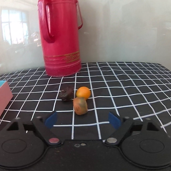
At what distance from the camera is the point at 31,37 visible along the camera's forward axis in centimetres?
37.2

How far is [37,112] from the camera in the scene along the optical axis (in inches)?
7.58

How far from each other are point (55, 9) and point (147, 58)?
50.4 centimetres

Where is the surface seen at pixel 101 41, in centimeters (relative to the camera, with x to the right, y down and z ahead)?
(7.4, -20.1, 41.4)

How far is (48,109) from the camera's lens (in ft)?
0.657

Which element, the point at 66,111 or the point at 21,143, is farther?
the point at 66,111

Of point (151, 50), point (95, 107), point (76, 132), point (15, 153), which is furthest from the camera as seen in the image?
point (151, 50)

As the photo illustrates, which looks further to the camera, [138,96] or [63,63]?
[63,63]

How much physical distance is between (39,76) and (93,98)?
230mm

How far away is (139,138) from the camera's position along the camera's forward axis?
0.052 meters

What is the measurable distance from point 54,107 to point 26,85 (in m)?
0.169

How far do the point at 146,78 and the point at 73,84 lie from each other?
26.0 cm

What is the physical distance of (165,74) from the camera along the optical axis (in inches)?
13.13

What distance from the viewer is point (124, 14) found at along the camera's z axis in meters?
0.344

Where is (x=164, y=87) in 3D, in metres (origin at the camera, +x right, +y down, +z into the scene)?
(0.268, 0.004, 0.252)

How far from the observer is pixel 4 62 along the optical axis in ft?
1.336

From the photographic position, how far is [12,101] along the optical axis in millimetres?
222

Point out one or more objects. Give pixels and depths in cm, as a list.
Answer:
- orange fruit [83, 92]: 20.9 cm
- discoloured fruit [80, 106]: 17.6 cm
- table [131, 92]: 24.4 cm
